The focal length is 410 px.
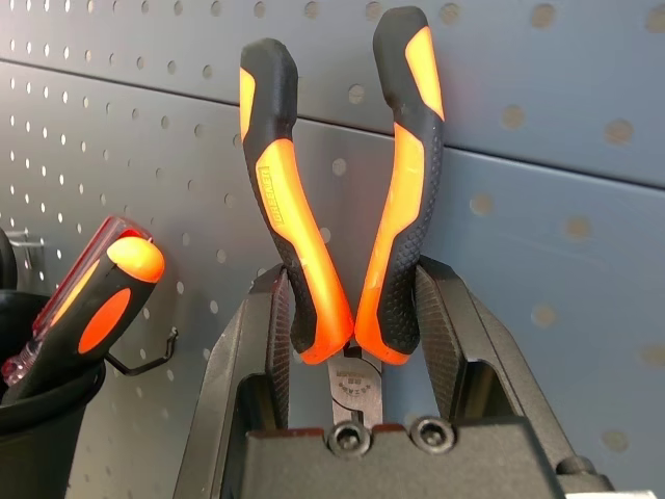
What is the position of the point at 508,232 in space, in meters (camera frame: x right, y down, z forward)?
(0.051, -0.005, 0.115)

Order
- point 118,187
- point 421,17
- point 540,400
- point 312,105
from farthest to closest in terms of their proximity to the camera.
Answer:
point 118,187 → point 312,105 → point 421,17 → point 540,400

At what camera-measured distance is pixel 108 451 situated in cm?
25.1

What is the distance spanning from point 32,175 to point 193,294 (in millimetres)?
173

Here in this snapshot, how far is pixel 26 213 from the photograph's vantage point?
0.28m

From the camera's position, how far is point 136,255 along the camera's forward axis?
15.0 centimetres

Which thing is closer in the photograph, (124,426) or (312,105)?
(312,105)

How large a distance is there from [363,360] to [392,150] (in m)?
0.07

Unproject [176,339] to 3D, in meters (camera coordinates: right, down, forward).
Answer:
(-0.073, 0.044, 0.198)

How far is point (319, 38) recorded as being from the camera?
143 mm

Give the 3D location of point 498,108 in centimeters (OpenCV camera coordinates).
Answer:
(4.8, -3.9, 11.4)

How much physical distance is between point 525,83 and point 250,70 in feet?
0.24

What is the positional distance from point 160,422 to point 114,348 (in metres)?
0.05

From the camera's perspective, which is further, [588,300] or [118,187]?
[118,187]

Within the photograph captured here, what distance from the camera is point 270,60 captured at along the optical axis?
102 millimetres

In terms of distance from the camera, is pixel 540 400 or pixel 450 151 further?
pixel 450 151

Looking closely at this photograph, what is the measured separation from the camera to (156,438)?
0.22 m

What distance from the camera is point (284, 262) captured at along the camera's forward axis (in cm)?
10.8

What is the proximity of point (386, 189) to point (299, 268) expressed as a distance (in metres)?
0.05

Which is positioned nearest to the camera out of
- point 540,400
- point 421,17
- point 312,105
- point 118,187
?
point 540,400

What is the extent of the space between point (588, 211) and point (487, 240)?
0.03 m

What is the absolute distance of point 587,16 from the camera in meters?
0.10

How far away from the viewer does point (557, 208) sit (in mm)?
108
